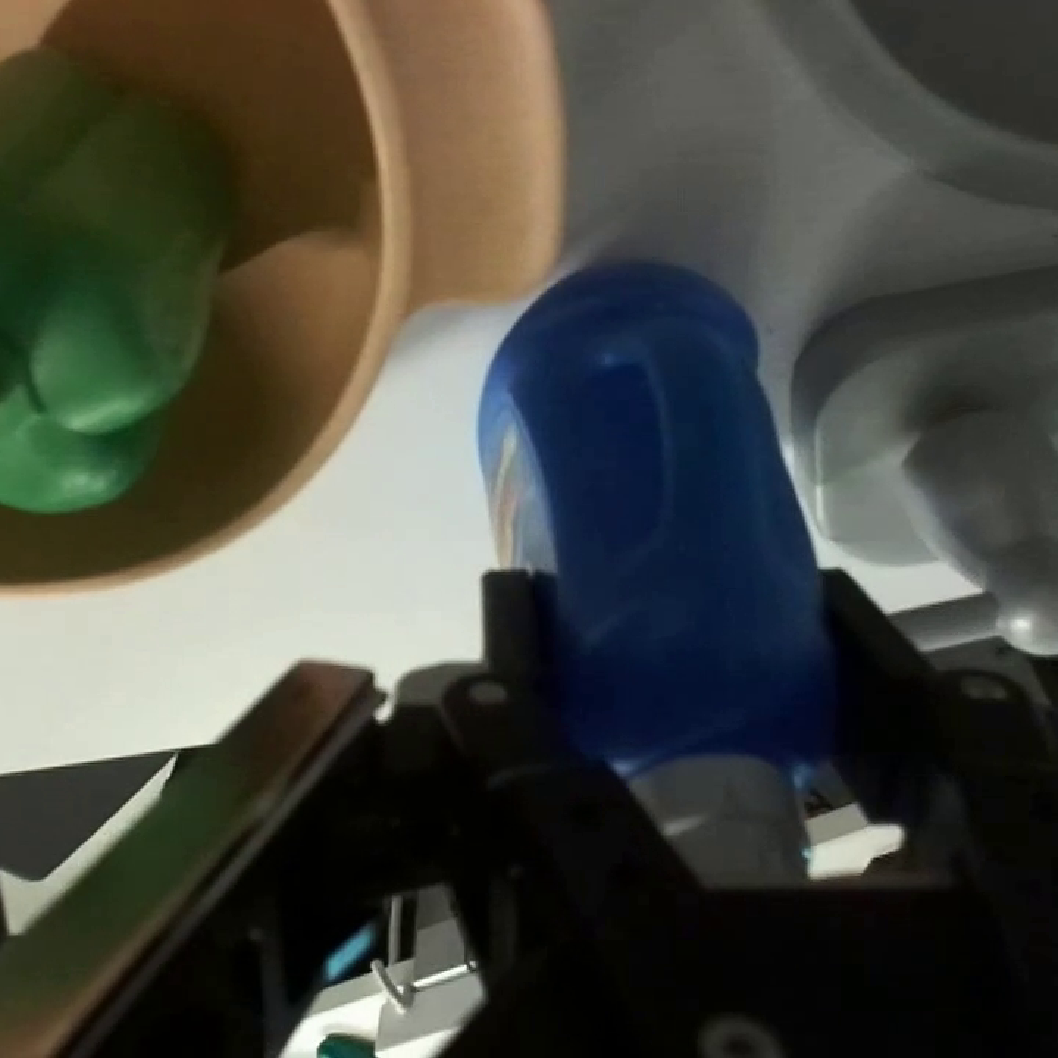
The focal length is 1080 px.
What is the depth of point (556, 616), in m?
0.148
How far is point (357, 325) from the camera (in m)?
0.142
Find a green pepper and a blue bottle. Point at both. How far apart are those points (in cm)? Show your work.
Green pepper: pixel (18, 278), depth ≈ 11.9 cm
Blue bottle: pixel (648, 485), depth ≈ 15.4 cm
Difference across the image ≈ 7.8 cm
Depth difference = 15.4 - 11.9 = 3.5 cm
Straight-line distance = √(difference across the image² + depth difference²) = √(7.8² + 3.5²) = 8.5 cm
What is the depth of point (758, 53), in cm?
17.9
